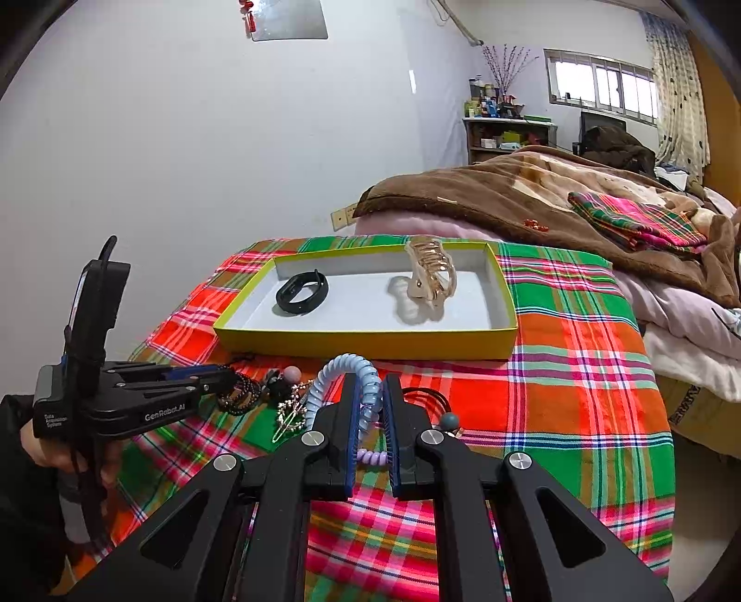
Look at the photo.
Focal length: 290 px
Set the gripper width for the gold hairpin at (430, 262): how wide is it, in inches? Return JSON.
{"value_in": 1.5}
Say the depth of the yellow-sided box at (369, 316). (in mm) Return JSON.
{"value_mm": 281}
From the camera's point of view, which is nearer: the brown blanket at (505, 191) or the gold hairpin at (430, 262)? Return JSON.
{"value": "gold hairpin"}
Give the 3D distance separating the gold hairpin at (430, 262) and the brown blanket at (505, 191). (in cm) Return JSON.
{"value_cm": 46.1}
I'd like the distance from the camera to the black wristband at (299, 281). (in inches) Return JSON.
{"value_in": 13.4}
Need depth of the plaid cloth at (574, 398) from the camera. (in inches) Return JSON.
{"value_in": 6.4}
